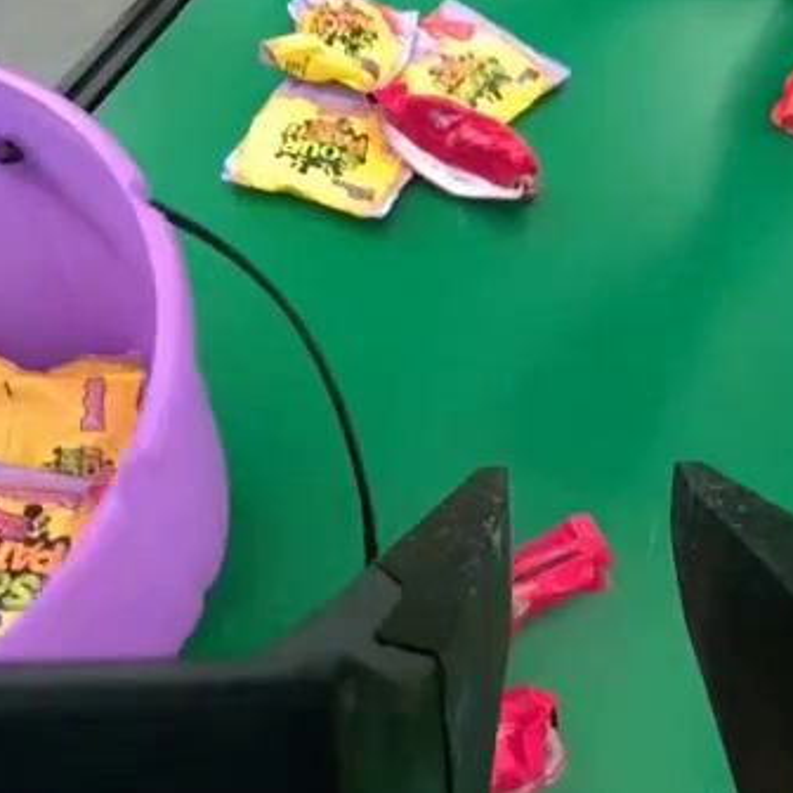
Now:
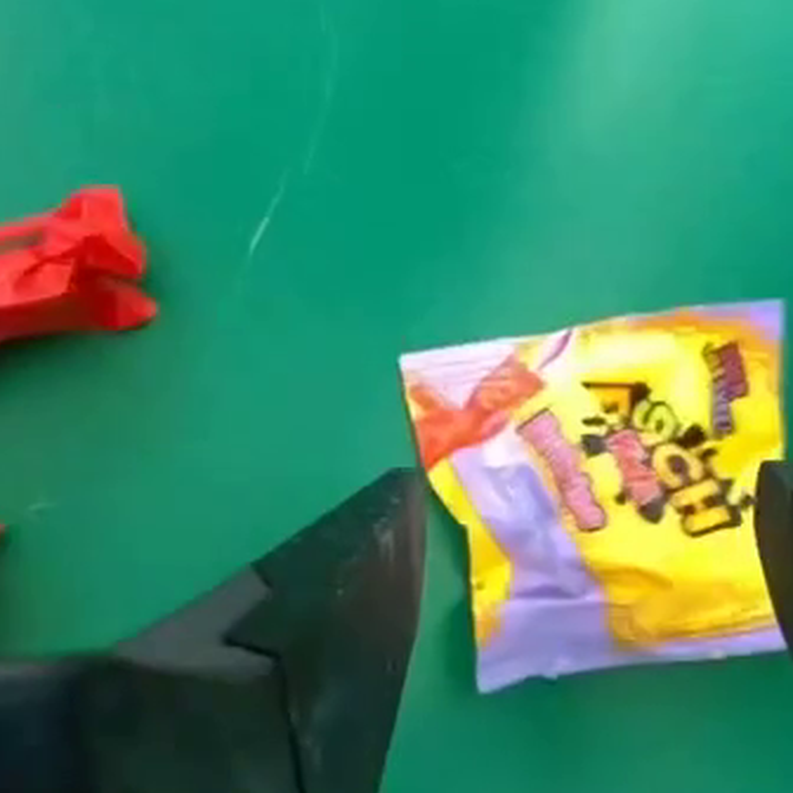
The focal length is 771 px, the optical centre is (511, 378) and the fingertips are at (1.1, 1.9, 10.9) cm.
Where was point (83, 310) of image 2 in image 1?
[592, 583]
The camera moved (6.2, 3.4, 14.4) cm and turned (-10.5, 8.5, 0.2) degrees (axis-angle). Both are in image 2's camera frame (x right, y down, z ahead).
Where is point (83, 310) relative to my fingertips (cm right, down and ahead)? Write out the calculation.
Match in image 1: (592, 583)
Lens distortion: small
With the camera's turn undone = (592, 583) rotated by (10.5, -8.5, -0.2) degrees = (477, 436)
Disparity in x = 477 − 83 = 394 px
Pixels from centre = 477 − 511 = -34 px
Depth = (focal length × move right − pixels from centre × move ahead) / disparity = (771 × 6.2 − (-34) × 14.4) / 394 = (4780.2 − (-489.6)) / 394 = 5269.8 / 394 = 13.4 cm
Right of the camera = (x − centre x) × depth / focal length = (83 − 511) × 13.4 / 771 = -7.4 cm
Down from the camera = (y − centre y) × depth / focal length = (310 − 378) × 13.4 / 771 = -1.2 cm
From the fingertips = (right, down, depth) − fingertips = (-7.4, -1.2, 13.4) − (1.1, 1.9, 10.9) = (-8.5, -3.1, 2.5) cm
Is that point where the fingertips would close? no
